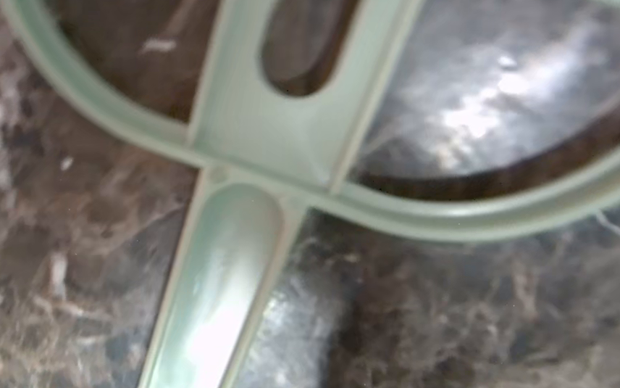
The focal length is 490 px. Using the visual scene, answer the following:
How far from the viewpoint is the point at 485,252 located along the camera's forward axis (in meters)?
0.096

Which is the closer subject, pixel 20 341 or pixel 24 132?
pixel 24 132

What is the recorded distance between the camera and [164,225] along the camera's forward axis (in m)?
0.092

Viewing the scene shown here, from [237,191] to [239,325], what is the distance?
0.093ft

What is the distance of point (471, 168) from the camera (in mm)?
89

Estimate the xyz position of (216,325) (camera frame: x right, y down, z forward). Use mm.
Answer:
(-20, 26, 101)

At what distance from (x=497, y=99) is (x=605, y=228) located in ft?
0.088

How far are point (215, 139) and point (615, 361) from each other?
0.078m

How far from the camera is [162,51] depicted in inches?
3.10

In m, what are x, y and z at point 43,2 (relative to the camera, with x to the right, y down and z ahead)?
(-0.045, -0.031, 0.074)

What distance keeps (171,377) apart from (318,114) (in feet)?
0.209

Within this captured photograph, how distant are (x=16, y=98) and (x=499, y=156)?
83 millimetres

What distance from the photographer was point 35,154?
0.277ft

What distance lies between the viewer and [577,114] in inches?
3.40

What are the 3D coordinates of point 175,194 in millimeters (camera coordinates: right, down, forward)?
(-25, 0, 89)

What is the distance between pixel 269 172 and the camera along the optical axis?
88mm

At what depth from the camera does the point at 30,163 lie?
85 millimetres

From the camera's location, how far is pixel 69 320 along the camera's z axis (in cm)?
10.1

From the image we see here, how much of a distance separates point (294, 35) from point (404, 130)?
0.023 m

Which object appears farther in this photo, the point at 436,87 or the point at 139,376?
the point at 139,376
